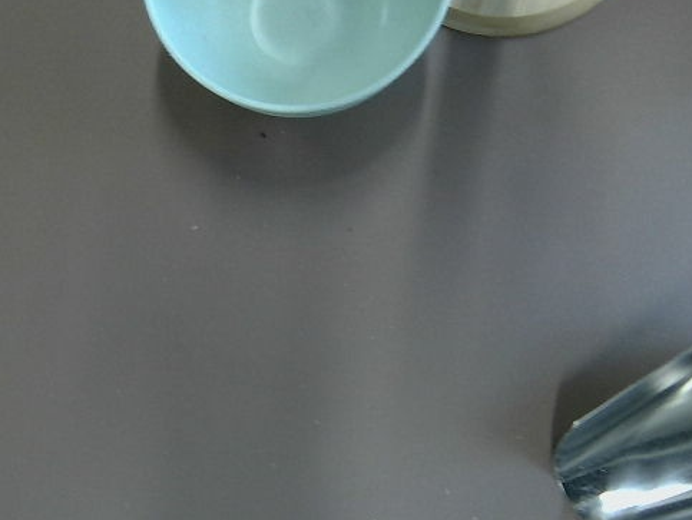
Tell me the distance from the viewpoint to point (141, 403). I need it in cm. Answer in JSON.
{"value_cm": 32.7}

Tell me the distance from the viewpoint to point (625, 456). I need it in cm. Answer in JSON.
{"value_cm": 31.0}

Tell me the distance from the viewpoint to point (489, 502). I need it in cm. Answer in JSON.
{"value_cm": 32.1}

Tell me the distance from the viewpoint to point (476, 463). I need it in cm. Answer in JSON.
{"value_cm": 32.3}

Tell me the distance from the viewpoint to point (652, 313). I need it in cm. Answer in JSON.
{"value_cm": 32.7}

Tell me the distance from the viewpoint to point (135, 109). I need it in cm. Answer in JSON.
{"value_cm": 33.8}

